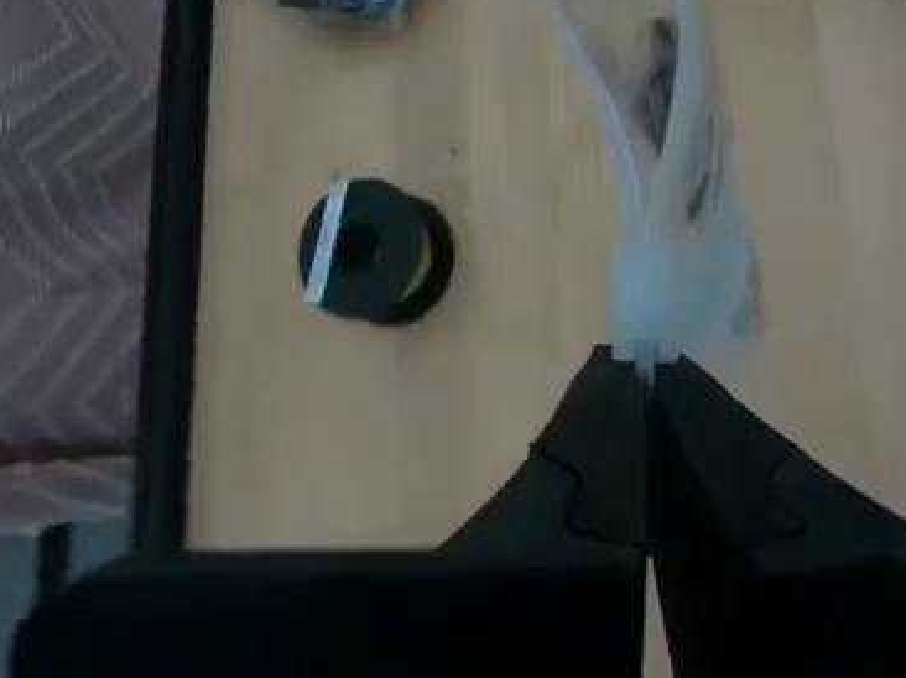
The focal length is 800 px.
the black spool at 394,248 measured width ... 7.2 centimetres
